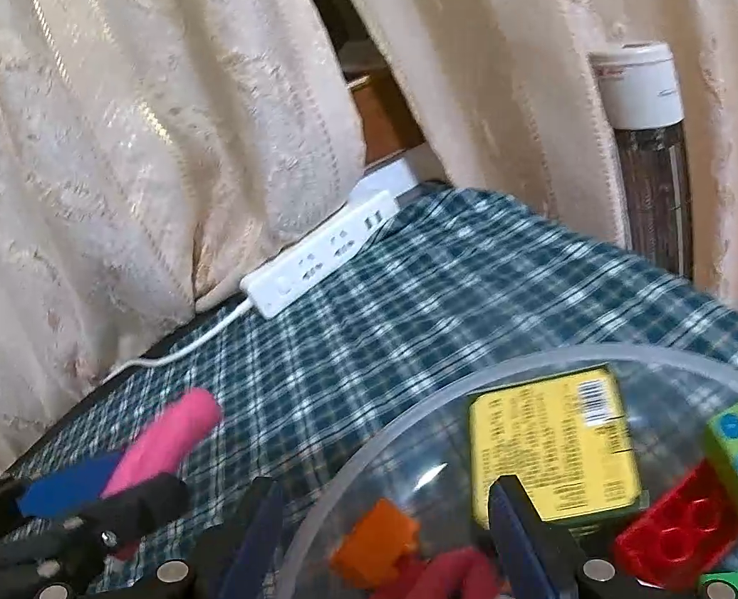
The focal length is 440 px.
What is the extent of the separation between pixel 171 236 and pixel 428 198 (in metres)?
0.279

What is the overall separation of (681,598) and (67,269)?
0.538 metres

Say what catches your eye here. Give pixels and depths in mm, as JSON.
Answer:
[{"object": "yellow box", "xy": [549, 440], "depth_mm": 147}, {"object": "white power strip", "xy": [321, 261], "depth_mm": 449}, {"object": "orange brick", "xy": [379, 538], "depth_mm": 153}, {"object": "red brick", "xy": [677, 531], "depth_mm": 104}, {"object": "cream curtain", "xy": [100, 118], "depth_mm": 368}]

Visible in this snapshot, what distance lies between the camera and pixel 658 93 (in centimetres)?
38.7

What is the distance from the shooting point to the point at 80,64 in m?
0.337

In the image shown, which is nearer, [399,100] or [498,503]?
[498,503]

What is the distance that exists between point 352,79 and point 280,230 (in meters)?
0.237

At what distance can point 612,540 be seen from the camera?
4.66 inches

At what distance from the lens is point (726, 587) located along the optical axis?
49 mm

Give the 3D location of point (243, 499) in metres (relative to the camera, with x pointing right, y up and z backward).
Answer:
(-0.032, -0.049, -0.099)

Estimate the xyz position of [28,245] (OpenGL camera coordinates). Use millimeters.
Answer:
(-420, 86, -421)

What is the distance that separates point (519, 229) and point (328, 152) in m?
0.188

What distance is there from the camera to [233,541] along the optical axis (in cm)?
8.2

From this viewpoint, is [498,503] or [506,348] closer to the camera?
[498,503]

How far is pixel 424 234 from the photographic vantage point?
0.434 meters

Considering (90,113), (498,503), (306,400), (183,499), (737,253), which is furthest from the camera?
(737,253)

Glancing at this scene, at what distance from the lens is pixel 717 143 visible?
52.4cm

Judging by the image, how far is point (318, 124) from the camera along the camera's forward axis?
0.385 m
